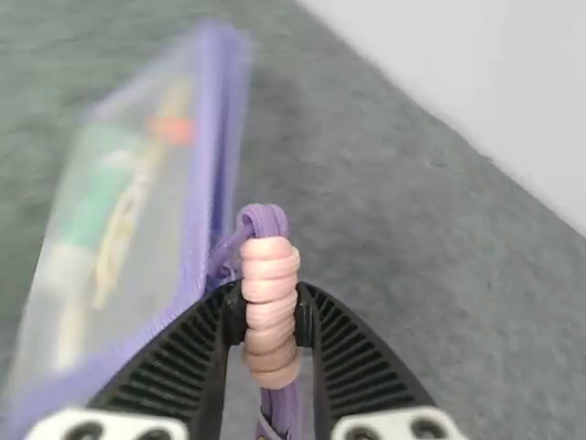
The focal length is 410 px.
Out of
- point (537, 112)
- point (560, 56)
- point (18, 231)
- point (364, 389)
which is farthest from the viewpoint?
point (537, 112)

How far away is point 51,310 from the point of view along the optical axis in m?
0.250

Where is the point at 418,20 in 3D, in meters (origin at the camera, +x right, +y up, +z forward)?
(0.093, 0.159, 0.331)

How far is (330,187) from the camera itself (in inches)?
13.66

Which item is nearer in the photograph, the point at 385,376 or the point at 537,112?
the point at 385,376

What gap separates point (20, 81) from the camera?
10.93 inches

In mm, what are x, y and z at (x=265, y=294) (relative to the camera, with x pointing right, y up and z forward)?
(-9, -19, 104)

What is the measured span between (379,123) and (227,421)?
273mm

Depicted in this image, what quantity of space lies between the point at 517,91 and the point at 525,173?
10.1 cm

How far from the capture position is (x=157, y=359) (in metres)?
0.090

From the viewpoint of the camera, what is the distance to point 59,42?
0.291 metres

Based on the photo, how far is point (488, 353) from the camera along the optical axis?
0.371 meters

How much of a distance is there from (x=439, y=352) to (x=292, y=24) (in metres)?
0.311

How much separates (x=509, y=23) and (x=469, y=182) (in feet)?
0.481

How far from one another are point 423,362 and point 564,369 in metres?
0.162

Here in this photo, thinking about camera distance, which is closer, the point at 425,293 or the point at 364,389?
the point at 364,389

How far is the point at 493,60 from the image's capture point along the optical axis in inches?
13.05

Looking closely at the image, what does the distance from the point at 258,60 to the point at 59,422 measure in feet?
1.060

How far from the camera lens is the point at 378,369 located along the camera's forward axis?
0.296 ft

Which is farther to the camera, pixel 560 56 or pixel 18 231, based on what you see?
pixel 560 56

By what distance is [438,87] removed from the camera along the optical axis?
37.7cm

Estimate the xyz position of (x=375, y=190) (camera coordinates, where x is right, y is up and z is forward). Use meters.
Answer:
(0.065, 0.027, 0.362)

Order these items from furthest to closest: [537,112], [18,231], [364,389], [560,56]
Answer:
[537,112], [560,56], [18,231], [364,389]
